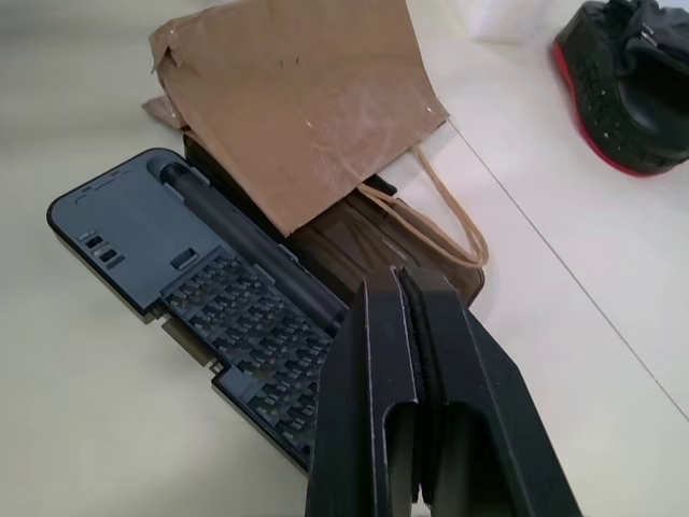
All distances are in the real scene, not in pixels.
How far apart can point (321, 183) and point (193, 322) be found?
0.12 meters

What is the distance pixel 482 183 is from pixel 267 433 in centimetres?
25.4

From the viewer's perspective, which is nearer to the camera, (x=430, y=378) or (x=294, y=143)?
(x=430, y=378)

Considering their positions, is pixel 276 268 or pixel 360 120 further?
pixel 360 120

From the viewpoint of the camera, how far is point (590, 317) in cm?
30.2

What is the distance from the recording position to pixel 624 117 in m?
0.39

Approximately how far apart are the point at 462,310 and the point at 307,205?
198 mm

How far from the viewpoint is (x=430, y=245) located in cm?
28.0

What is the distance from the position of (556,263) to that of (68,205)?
32.2 cm

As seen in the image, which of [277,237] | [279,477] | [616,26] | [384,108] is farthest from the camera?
[616,26]

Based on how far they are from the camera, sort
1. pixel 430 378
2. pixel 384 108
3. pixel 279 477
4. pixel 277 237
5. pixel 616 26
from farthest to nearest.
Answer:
pixel 616 26 > pixel 384 108 > pixel 277 237 > pixel 279 477 > pixel 430 378

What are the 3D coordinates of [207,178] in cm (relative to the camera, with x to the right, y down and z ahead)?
(-8.0, -4.8, 25.5)

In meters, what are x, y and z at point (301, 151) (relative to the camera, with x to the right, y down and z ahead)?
(-0.025, -0.068, 0.273)

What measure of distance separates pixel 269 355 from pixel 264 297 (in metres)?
0.03

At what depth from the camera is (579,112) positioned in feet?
1.38

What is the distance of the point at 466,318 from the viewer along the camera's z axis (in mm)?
72

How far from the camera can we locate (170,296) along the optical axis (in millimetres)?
209

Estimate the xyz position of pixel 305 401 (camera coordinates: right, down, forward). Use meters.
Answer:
(-0.017, 0.068, 0.200)

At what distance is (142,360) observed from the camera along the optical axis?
7.96 inches

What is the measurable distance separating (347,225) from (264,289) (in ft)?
0.25

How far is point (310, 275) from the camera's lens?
0.23m

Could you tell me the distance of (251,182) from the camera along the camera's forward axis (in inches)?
9.70
